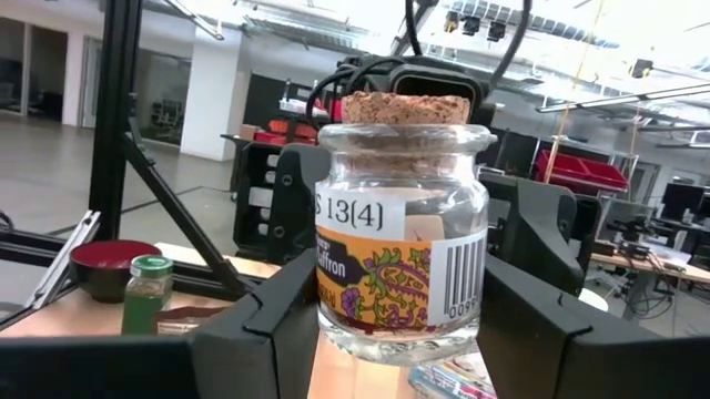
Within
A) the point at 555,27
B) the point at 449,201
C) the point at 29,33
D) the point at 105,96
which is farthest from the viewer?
the point at 29,33

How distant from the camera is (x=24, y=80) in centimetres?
456.1

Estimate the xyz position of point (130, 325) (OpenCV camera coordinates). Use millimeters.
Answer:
(-265, 146, 416)

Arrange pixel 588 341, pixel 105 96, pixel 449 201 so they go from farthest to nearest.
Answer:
pixel 105 96, pixel 449 201, pixel 588 341

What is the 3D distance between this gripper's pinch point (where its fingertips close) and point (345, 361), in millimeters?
417

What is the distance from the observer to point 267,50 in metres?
4.840

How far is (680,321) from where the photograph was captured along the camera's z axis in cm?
316.7

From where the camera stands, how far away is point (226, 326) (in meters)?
0.061

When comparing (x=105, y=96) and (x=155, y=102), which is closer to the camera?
(x=105, y=96)

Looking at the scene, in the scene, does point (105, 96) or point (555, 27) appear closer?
point (105, 96)

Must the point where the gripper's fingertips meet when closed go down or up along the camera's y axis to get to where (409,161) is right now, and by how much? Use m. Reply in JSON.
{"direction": "up", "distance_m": 0.028}

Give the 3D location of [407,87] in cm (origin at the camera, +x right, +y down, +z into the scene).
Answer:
(2.7, -5.9, 18.7)

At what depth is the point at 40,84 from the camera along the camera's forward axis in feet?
15.221

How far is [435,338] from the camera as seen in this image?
83 mm

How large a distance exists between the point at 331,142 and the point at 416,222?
1.10 inches

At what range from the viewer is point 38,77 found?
4.620 metres

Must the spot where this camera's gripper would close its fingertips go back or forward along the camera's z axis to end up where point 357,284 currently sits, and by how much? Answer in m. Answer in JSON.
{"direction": "back", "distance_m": 0.025}

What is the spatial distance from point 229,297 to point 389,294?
21.54 inches

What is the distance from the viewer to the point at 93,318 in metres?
0.454

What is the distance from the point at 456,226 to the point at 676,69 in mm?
5663

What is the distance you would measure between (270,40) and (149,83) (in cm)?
176.2

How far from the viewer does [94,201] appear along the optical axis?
54.7 cm

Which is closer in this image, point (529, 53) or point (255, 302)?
point (255, 302)

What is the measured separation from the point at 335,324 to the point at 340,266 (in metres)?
0.014

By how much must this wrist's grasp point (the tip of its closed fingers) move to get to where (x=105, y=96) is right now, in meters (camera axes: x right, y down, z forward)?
(-0.381, -0.172, 0.416)

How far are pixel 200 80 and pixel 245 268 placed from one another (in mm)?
4972

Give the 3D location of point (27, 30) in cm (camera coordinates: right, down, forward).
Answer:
(-418.0, -216.6, 451.7)
